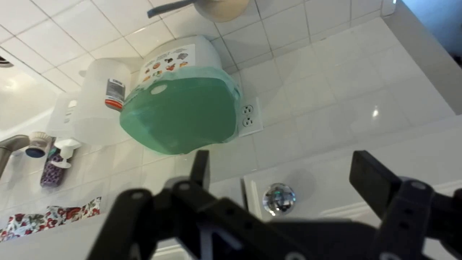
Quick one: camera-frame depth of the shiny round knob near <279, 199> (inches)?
9.8 inches

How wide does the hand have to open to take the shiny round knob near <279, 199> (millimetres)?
28 millimetres

